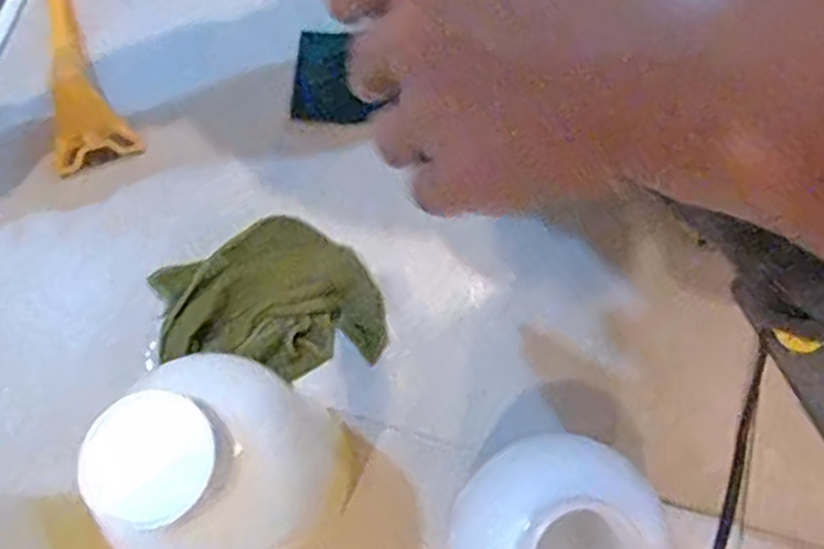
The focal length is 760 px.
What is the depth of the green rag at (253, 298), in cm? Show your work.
Edges: (152, 289), (380, 290)
Physical size: about 14.9 cm
Size in pixels = sqrt((380 - 152)^2 + (290 - 289)^2) = 228 px
Distance from the camera = focal length * physical size / size in pixels = 760 * 14.9 / 228 = 49.7 cm
